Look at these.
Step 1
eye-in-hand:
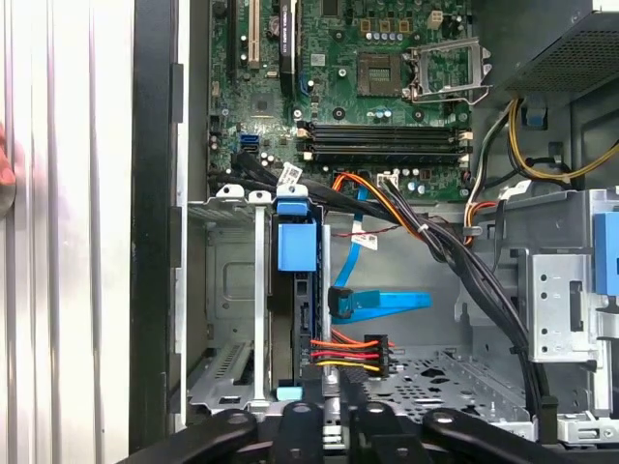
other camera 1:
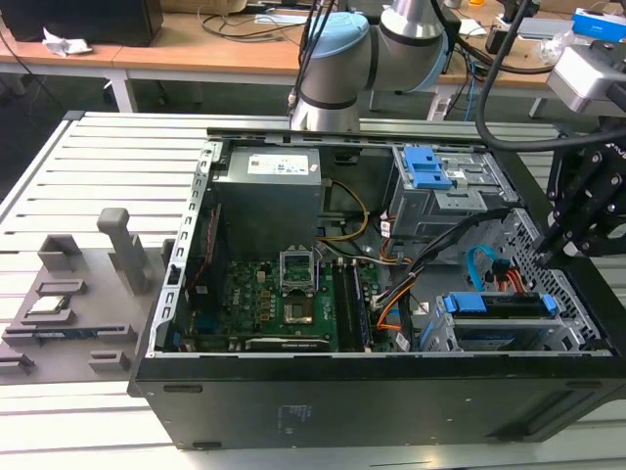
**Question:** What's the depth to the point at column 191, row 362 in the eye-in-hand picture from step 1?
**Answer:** Approximately 11.3 inches.

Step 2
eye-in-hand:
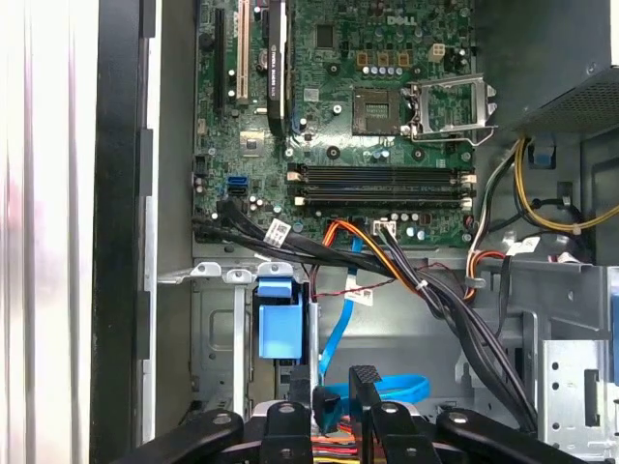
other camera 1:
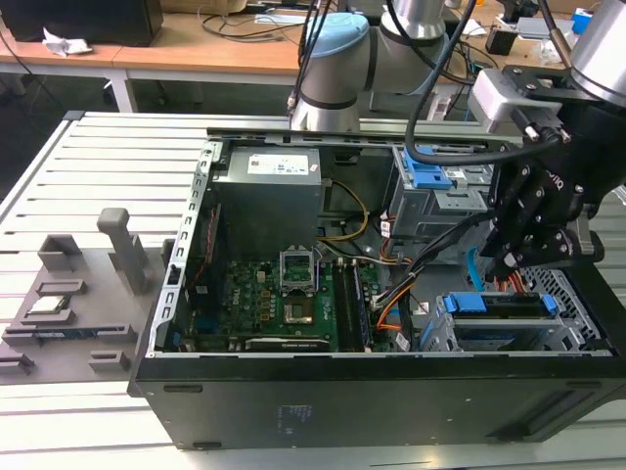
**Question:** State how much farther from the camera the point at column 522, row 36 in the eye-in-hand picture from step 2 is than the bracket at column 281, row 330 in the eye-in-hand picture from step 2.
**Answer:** Approximately 3.6 inches.

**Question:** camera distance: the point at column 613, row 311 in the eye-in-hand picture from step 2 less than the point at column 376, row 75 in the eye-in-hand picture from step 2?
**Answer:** Yes.

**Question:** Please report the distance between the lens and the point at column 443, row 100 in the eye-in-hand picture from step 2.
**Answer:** Approximately 13.3 inches.

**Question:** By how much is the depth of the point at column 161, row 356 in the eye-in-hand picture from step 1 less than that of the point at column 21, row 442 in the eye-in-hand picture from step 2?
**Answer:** 5.7 inches.

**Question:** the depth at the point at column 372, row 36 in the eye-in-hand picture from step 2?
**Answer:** Approximately 13.3 inches.

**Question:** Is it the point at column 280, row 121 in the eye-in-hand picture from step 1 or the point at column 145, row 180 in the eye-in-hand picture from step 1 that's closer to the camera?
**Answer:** The point at column 145, row 180 in the eye-in-hand picture from step 1.

